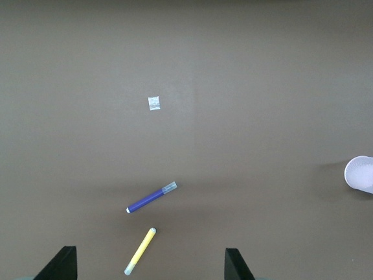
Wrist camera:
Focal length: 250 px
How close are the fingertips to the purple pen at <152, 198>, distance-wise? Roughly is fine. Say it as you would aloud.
four hundred thirty millimetres
